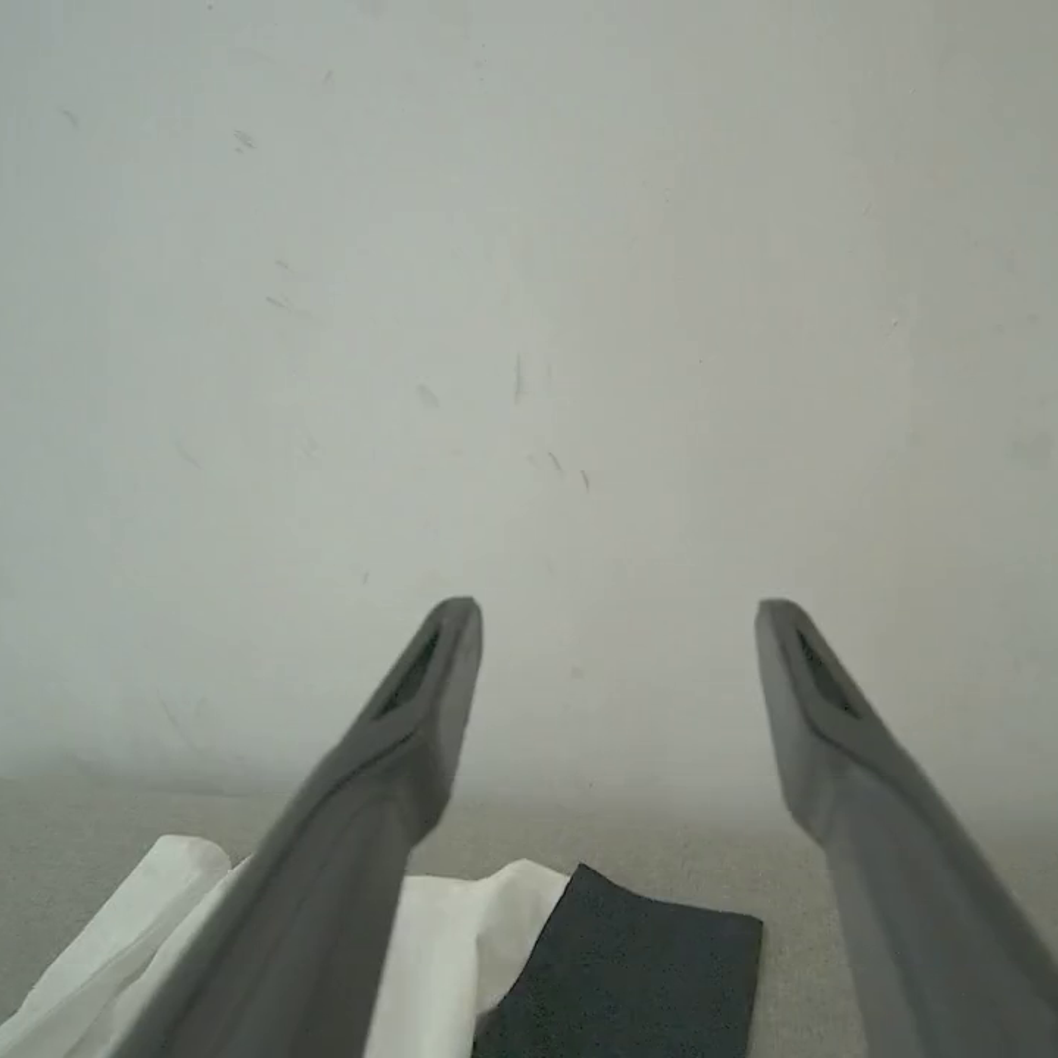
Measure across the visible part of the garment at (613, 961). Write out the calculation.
True size ≈ 10.9 cm
Endpoints: (526, 961), (760, 961)
Size in pixels = 760 - 526 = 234 px
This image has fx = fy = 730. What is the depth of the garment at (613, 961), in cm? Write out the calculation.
Depth = focal length * true size / size in pixels = 730 * 10.9 / 234 = 34.0 cm
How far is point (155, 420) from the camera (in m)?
0.50
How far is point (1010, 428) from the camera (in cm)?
39.7
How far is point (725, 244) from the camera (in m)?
0.38
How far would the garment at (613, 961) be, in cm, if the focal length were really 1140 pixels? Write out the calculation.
Depth = focal length * true size / size in pixels = 1140 * 10.9 / 234 = 53.1 cm
